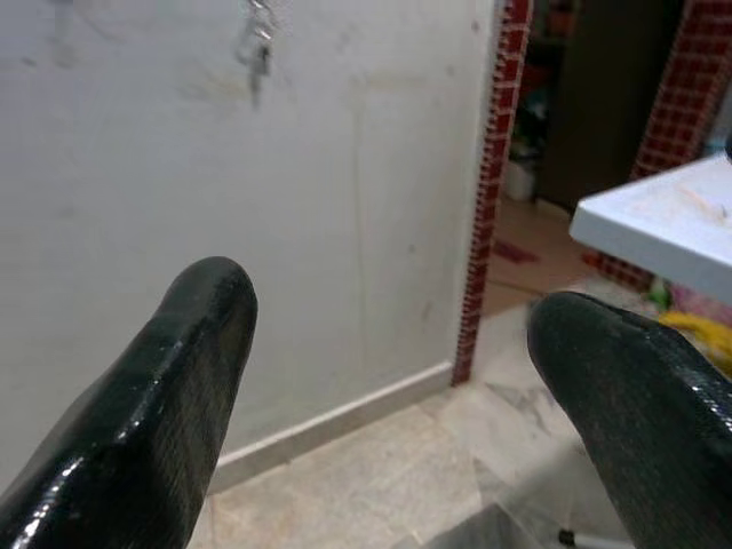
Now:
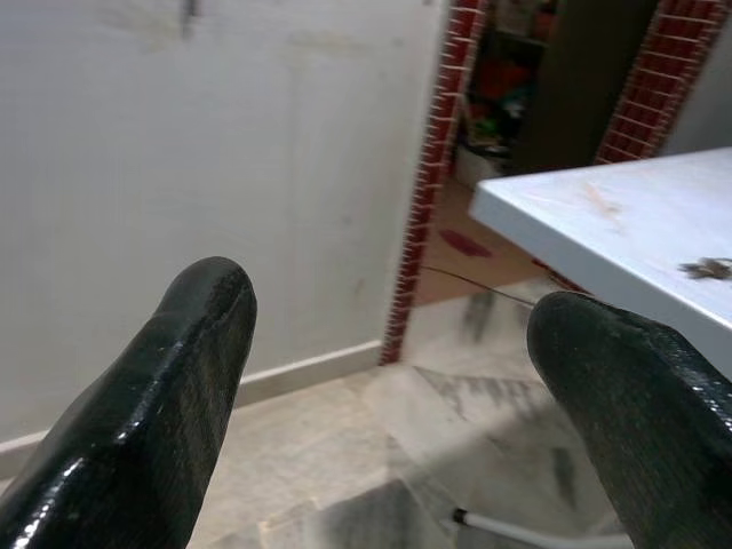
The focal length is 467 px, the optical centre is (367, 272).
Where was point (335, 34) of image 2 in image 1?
[391, 70]
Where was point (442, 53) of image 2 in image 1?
[493, 73]
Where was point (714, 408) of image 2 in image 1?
on the gripper
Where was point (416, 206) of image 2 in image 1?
[476, 225]
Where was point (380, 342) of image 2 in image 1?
[451, 363]
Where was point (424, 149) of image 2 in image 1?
[482, 168]
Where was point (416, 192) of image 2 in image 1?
[476, 211]
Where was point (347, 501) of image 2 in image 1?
[448, 531]
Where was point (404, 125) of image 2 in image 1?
[461, 148]
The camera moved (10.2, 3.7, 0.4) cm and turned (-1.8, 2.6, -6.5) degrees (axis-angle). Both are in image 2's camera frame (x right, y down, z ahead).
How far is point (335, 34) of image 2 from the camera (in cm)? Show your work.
In image 1: (391, 70)
Lens distortion: small
Corrected for the turn = (391, 70) rotated by (1.8, -2.6, 6.5) degrees = (394, 56)
Parallax in x = 394 - 335 = 59 px
Pixels from centre = 394 - 367 = 27 px
Depth = (focal length * move right - pixels from centre * move ahead) / parallax = (467 * 10.2 - 27 * 0.4) / 59 = (4763.4 - 10.8) / 59 = 4752.6 / 59 = 80.6 cm
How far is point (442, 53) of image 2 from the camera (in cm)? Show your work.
In image 1: (493, 73)
Lens distortion: small
Corrected for the turn = (493, 73) rotated by (1.8, -2.6, 6.5) degrees = (495, 72)
Parallax in x = 495 - 442 = 53 px
Pixels from centre = 495 - 367 = 128 px
Depth = (focal length * move right - pixels from centre * move ahead) / parallax = (467 * 10.2 - 128 * 0.4) / 53 = (4763.4 - 51.2) / 53 = 4712.2 / 53 = 88.9 cm
